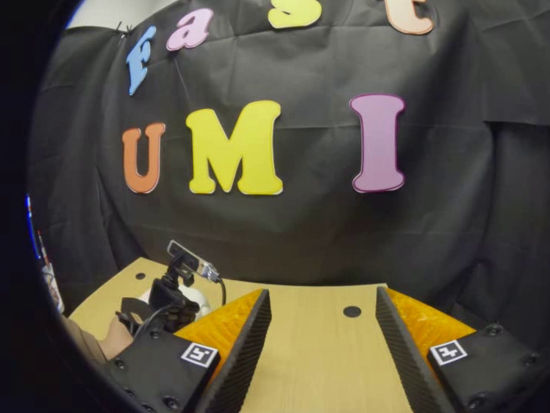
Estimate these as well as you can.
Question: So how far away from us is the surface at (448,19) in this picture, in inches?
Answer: 18.4 inches.

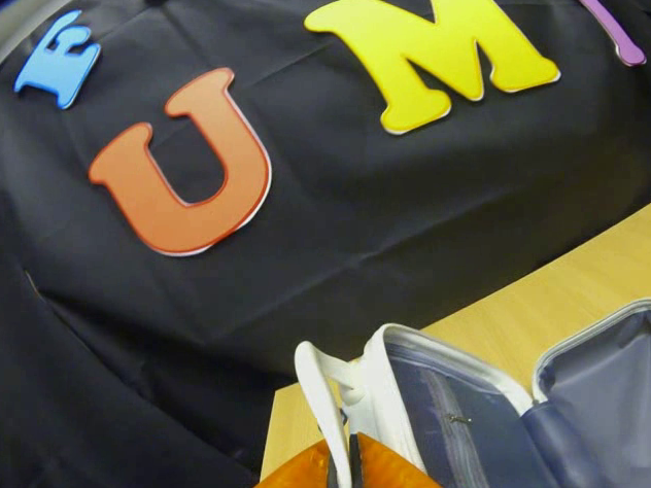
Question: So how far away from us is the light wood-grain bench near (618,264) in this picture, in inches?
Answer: 15.5 inches.

